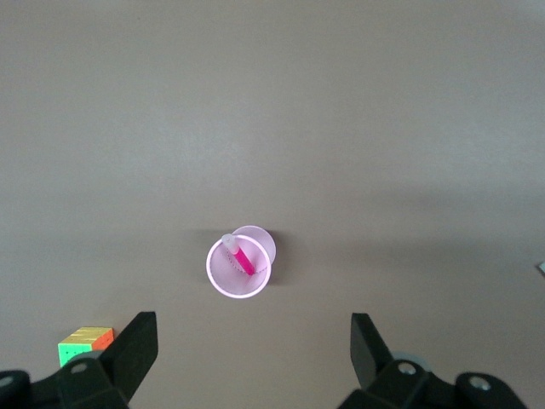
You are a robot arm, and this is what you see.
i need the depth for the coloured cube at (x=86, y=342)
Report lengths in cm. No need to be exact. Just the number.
54
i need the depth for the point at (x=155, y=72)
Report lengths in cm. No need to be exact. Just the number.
53
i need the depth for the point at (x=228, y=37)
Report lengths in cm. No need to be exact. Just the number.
51
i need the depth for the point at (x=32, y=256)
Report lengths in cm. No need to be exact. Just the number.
59
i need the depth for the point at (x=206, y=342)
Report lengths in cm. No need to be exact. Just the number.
57
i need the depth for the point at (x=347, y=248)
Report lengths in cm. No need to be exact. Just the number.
53
